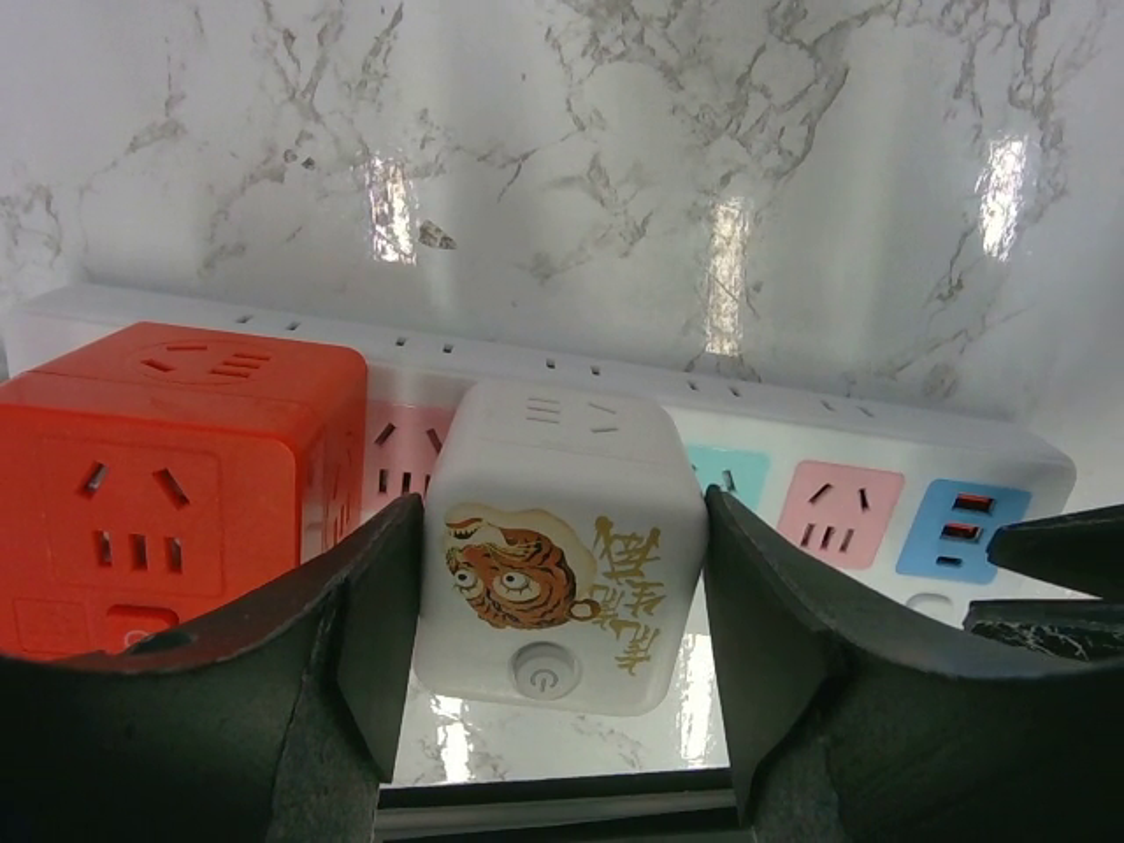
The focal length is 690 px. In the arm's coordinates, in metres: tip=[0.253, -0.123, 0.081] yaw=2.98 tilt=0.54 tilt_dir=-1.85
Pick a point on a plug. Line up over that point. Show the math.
Plug: at (562, 536)
Where the gripper would land: (564, 510)
Gap right in the image ≈ -0.002 m
Gap up in the image ≈ 0.004 m
Image right, in the arm's axes = (cos(yaw), sin(yaw)) = (cos(2.98), sin(2.98)) = (-0.987, 0.161)
Image up, in the arm's axes = (-sin(yaw), cos(yaw)) = (-0.161, -0.987)
Move = gap right × image right + gap up × image up = -0.002 × (-0.987, 0.161) + 0.004 × (-0.161, -0.987) = (0.001, -0.004) m
Target = tip + move = (0.253, -0.123) + (0.001, -0.004) = (0.254, -0.127) m
Distance to move = √(0.001² + (-0.004)²) = 0.004 m
Lined up before the move (within 0.02 m)? 0.004 < 0.02, so yes
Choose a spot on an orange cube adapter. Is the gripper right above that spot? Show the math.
Orange cube adapter: at (178, 476)
Where the gripper would land: (564, 510)
Gap right in the image ≈ -0.070 m
Gap up in the image ≈ 0.018 m
Image right, in the arm's axes = (cos(yaw), sin(yaw)) = (cos(2.98), sin(2.98)) = (-0.987, 0.161)
Image up, in the arm's axes = (-sin(yaw), cos(yaw)) = (-0.161, -0.987)
Move = gap right × image right + gap up × image up = -0.070 × (-0.987, 0.161) + 0.018 × (-0.161, -0.987) = (0.066, -0.029) m
Target = tip + move = (0.253, -0.123) + (0.066, -0.029) = (0.319, -0.152) m
Distance to move = √(0.066² + (-0.029)²) = 0.072 m
Lined up (within 0.02 m)? 0.072 ≥ 0.02, so no
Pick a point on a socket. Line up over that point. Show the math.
Socket: at (879, 424)
Where the gripper would land: (564, 510)
Gap right in the image ≈ 0.096 m
Gap up in the image ≈ -0.001 m
Image right, in the arm's axes = (cos(yaw), sin(yaw)) = (cos(2.98), sin(2.98)) = (-0.987, 0.161)
Image up, in the arm's axes = (-sin(yaw), cos(yaw)) = (-0.161, -0.987)
Move = gap right × image right + gap up × image up = 0.096 × (-0.987, 0.161) + (-0.001) × (-0.161, -0.987) = (-0.095, 0.016) m
Target = tip + move = (0.253, -0.123) + (-0.095, 0.016) = (0.158, -0.107) m
Distance to move = √((-0.095)² + 0.016²) = 0.096 m
Lined up before the move (within 0.02 m)? 0.096 ≥ 0.02, so no
